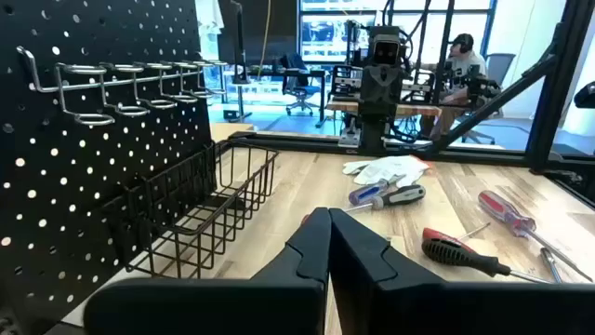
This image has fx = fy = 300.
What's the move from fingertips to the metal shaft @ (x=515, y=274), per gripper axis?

Right by 21.9 centimetres, then down by 15.7 centimetres, then forward by 16.6 centimetres

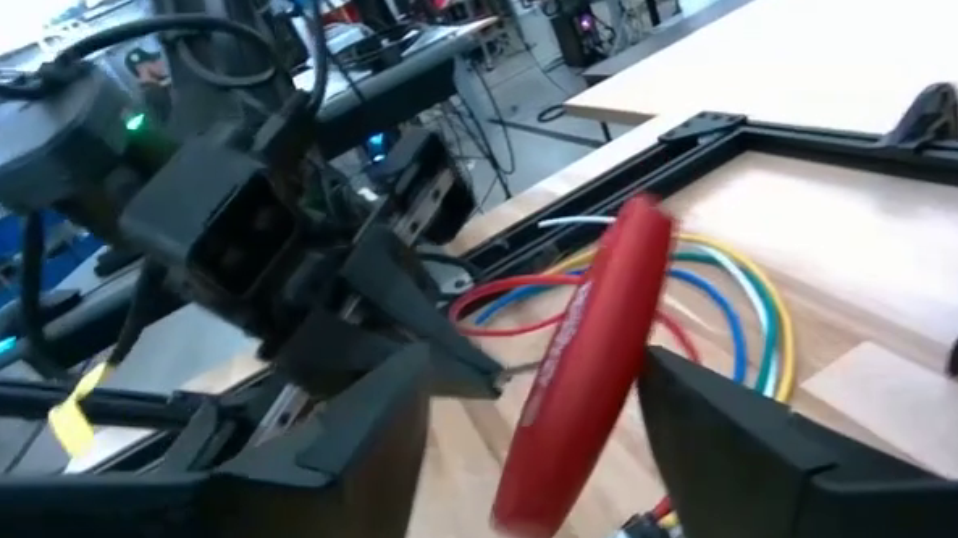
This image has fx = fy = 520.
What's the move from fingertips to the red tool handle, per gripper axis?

Right by 0.8 centimetres, then up by 0.8 centimetres, then back by 1.2 centimetres

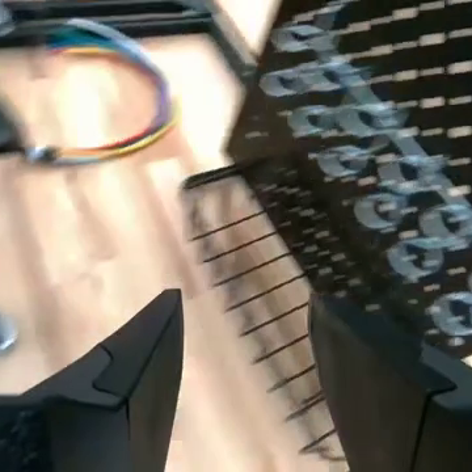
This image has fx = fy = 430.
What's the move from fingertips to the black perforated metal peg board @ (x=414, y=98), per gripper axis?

Right by 11.9 centimetres, then up by 4.4 centimetres, then forward by 18.5 centimetres

